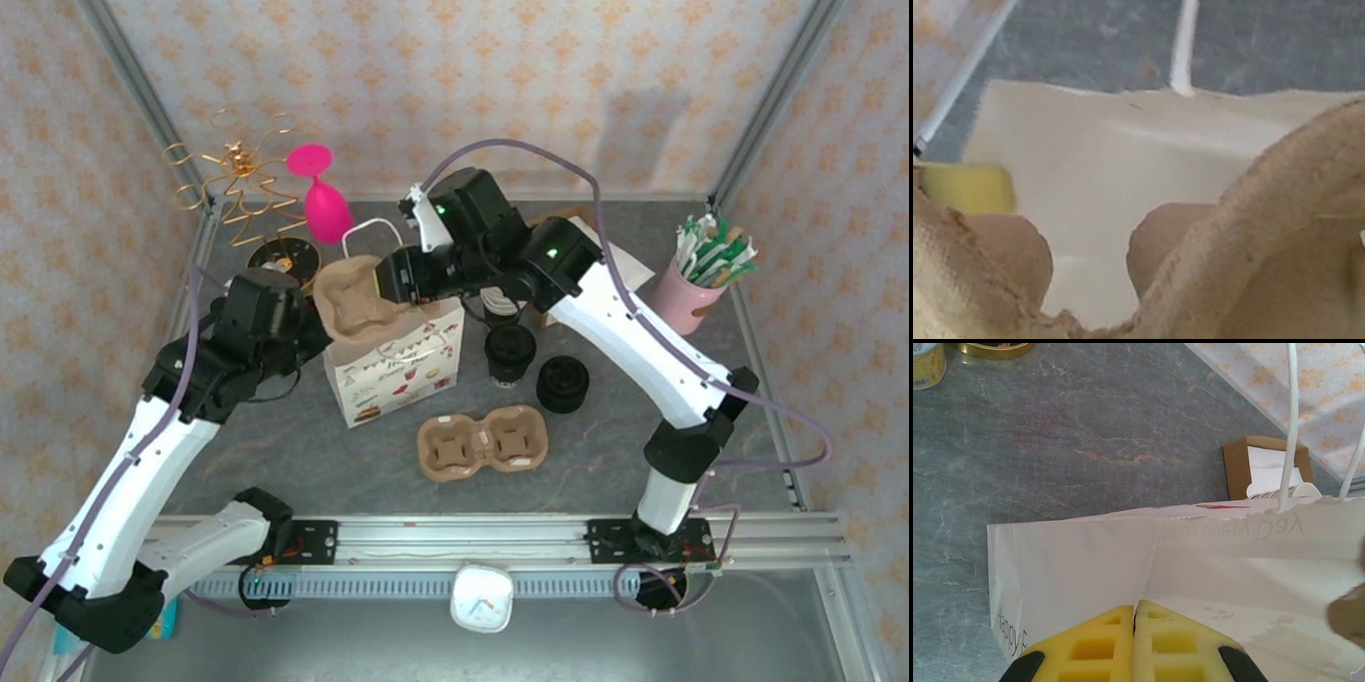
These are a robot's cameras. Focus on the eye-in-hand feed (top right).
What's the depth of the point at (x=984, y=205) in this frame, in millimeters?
Depth: 195 millimeters.
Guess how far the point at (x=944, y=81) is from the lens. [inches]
Approximately 28.0 inches.
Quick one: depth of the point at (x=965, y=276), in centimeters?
I'd estimate 7.1 centimeters.
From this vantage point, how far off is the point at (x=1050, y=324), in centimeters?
That's 7.3 centimeters.
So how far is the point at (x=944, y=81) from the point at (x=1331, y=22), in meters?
I'd say 0.424 meters.
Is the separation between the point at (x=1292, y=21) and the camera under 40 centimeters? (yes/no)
No
